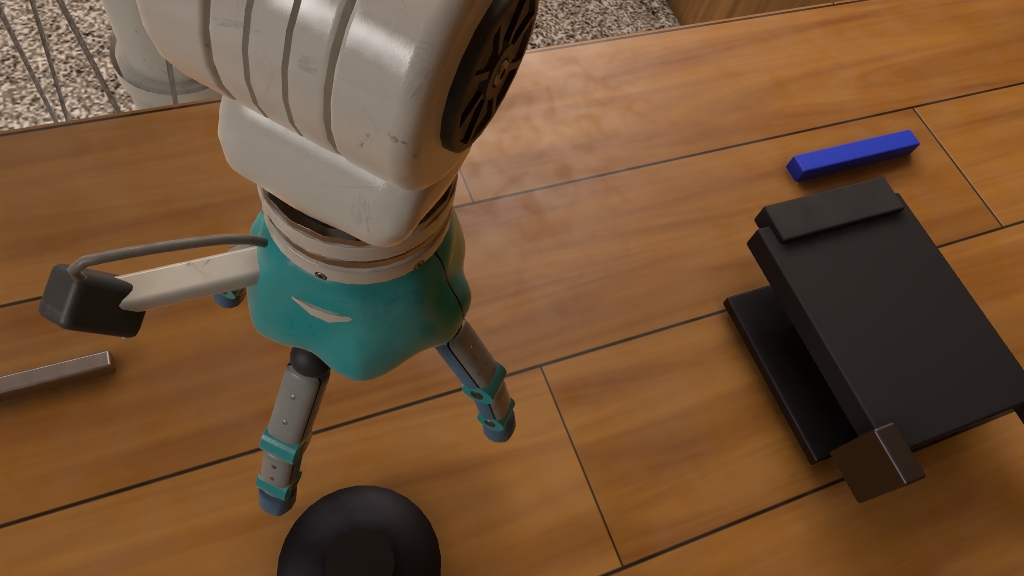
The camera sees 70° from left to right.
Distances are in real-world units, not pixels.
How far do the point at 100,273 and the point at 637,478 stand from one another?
351 millimetres

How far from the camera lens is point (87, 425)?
44.1 cm

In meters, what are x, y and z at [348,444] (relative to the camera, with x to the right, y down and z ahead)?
(-0.103, 0.098, 0.461)

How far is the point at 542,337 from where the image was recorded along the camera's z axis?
1.701ft

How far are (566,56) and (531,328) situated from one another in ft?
0.896

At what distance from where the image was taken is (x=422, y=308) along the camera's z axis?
0.247 m

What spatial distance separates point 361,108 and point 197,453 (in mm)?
367

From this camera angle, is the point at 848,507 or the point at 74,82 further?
the point at 74,82

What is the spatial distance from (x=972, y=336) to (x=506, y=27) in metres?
0.472

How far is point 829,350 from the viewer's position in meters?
0.476

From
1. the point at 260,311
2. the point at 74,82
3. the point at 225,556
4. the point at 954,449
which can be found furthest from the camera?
the point at 74,82

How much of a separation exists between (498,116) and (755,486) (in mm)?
346

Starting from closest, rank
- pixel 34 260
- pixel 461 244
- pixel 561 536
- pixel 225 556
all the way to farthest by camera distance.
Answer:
pixel 461 244, pixel 225 556, pixel 561 536, pixel 34 260

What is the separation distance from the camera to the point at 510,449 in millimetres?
476

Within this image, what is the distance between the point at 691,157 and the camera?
0.622m

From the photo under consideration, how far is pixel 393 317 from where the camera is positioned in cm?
24.3

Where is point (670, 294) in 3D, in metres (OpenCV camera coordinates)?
(0.119, 0.005, 0.553)

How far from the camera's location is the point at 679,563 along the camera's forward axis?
1.506 ft

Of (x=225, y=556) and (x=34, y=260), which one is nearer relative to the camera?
(x=225, y=556)

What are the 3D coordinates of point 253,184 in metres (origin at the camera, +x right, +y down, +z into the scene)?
(-0.190, -0.076, 0.540)

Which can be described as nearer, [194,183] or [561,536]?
[561,536]

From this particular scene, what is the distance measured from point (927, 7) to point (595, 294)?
0.537 meters

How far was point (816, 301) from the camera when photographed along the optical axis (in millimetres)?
492
